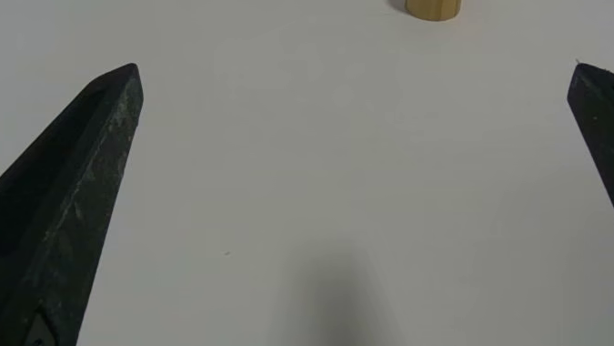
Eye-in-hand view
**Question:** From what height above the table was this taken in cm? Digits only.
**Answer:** 18.7

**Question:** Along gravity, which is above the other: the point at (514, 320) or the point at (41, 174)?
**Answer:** point at (41, 174)

